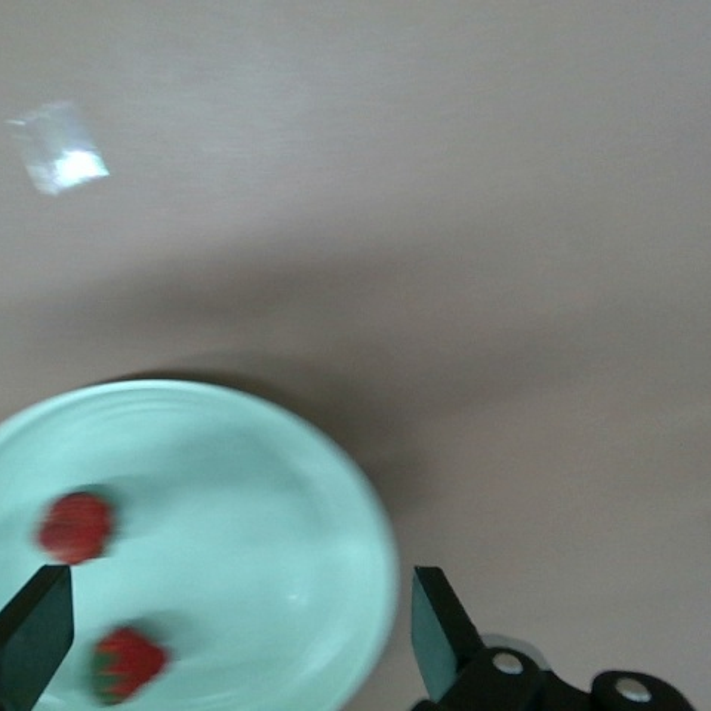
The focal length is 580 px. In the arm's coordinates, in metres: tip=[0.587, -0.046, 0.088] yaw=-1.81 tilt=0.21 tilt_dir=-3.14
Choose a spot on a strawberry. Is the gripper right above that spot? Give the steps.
Strawberry: at (129, 659)
Spot straight below the gripper: (245, 446)
Error right in the image ≈ -0.056 m
Error up in the image ≈ -0.092 m
Image right, in the arm's axes = (cos(yaw), sin(yaw)) = (cos(-1.81), sin(-1.81)) = (-0.237, -0.972)
Image up, in the arm's axes = (-sin(yaw), cos(yaw)) = (0.972, -0.237)
Move = error right * image right + error up * image up = -0.056 * (-0.237, -0.972) + (-0.092) * (0.972, -0.237) = (-0.076, 0.076) m
Target = tip + move = (0.587, -0.046) + (-0.076, 0.076) = (0.511, 0.030) m
Distance to move = sqrt((-0.076)^2 + 0.076^2) = 0.107 m
Lined up (within 0.02 m)? 0.107 >= 0.02, so no
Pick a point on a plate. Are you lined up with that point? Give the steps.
Plate: at (251, 559)
Spot straight below the gripper: (245, 446)
Error right in the image ≈ 0.000 m
Error up in the image ≈ -0.057 m
Image right, in the arm's axes = (cos(yaw), sin(yaw)) = (cos(-1.81), sin(-1.81)) = (-0.237, -0.972)
Image up, in the arm's axes = (-sin(yaw), cos(yaw)) = (0.972, -0.237)
Move = error right * image right + error up * image up = 0.000 * (-0.237, -0.972) + (-0.057) * (0.972, -0.237) = (-0.055, 0.014) m
Target = tip + move = (0.587, -0.046) + (-0.055, 0.014) = (0.532, -0.032) m
Distance to move = sqrt((-0.055)^2 + 0.014^2) = 0.057 m
Lined up (within 0.02 m)? 0.057 >= 0.02, so no
